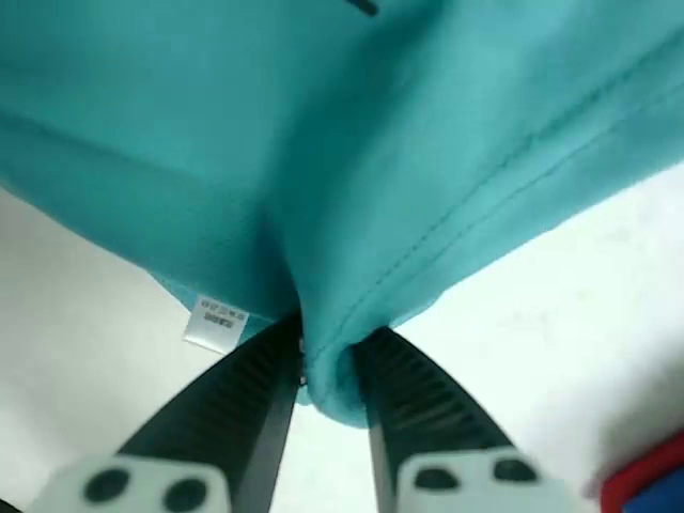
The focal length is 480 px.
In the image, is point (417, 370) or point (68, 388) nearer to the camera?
point (417, 370)

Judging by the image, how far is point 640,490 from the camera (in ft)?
0.54

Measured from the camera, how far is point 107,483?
0.07 m

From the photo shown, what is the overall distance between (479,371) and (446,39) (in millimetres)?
105

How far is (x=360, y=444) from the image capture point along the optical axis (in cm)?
18.8

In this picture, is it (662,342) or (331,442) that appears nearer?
(662,342)

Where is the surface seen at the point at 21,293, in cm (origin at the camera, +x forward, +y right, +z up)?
(16.4, -11.2, -1.2)

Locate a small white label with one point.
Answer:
(215, 322)

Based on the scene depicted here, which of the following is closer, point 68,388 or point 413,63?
point 413,63

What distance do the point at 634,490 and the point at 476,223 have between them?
0.394 feet

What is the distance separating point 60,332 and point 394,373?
13.1 centimetres

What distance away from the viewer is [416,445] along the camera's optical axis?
84mm

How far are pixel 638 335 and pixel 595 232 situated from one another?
1.60 inches

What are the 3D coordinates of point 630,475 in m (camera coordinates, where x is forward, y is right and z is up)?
(0.171, 0.099, -0.078)

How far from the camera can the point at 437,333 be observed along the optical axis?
0.16m

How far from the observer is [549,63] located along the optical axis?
0.369 ft

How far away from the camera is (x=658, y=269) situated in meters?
0.14

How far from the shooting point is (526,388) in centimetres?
16.5
